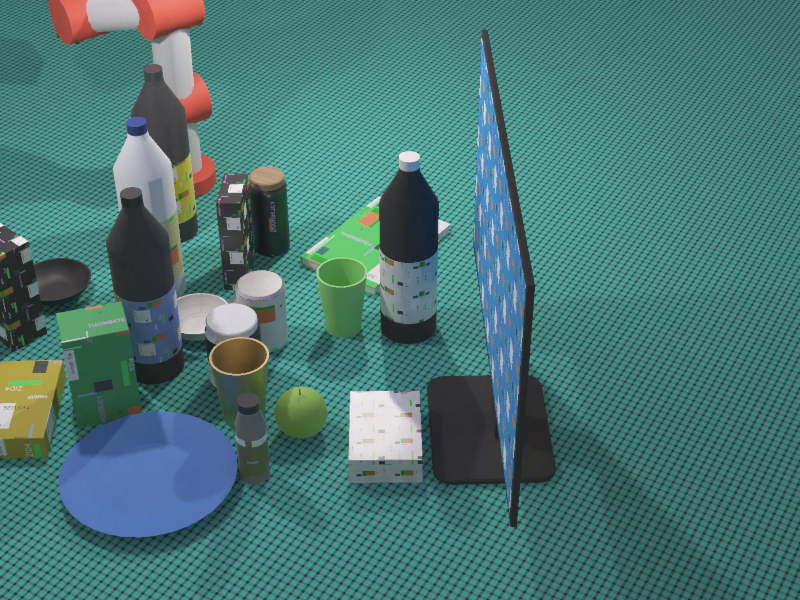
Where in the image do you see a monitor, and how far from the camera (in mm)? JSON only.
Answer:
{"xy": [506, 335], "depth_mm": 1651}

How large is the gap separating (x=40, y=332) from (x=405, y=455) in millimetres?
644

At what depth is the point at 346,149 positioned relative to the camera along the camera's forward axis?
256.9 cm

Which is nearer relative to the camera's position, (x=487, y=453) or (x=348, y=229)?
(x=487, y=453)

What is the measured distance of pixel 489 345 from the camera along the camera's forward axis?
1.88m

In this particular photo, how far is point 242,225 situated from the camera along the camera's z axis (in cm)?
214.8

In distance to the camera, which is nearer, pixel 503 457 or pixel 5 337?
pixel 503 457

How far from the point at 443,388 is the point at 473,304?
0.22 metres

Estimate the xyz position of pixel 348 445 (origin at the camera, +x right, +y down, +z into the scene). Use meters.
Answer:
(-0.073, 0.206, 1.935)

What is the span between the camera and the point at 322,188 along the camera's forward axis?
8.080ft

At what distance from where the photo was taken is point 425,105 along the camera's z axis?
2.70m

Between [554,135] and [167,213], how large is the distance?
2.770 ft

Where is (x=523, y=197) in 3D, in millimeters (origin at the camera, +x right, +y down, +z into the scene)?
(220, -183, 2440)

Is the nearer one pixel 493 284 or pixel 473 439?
pixel 493 284

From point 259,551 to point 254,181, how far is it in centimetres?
67.8

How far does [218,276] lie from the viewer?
2252 mm

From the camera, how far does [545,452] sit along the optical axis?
6.265 feet

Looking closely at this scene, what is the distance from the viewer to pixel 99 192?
245.2cm

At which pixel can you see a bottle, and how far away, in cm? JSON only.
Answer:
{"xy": [146, 289], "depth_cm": 193.3}
